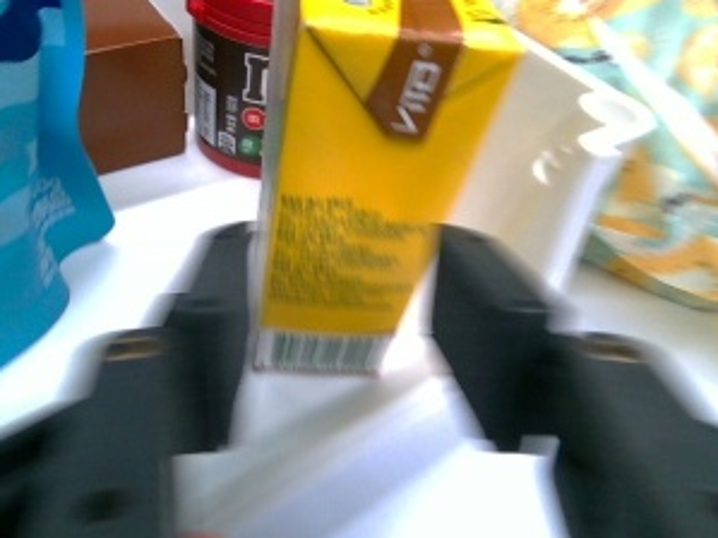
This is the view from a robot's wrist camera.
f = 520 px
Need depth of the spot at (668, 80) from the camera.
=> Depth: 18.7 centimeters.
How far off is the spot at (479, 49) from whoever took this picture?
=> Estimated at 8.0 centimeters.
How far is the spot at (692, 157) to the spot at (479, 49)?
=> Just about 11.3 centimeters.
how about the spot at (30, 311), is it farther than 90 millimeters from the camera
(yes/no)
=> yes
